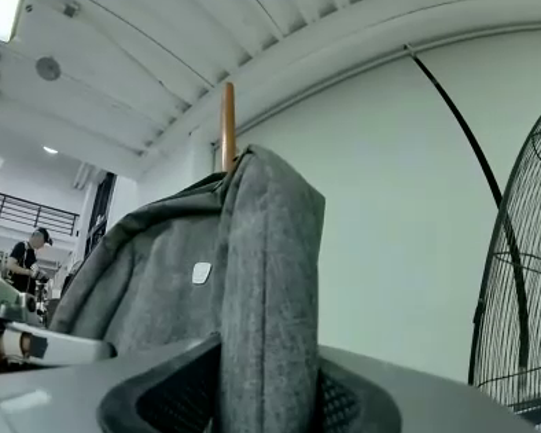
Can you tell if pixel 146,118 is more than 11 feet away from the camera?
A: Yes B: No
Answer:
B: No
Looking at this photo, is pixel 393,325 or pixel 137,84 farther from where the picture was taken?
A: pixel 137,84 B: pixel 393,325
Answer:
A: pixel 137,84
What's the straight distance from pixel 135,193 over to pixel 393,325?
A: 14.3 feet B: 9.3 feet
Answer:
B: 9.3 feet
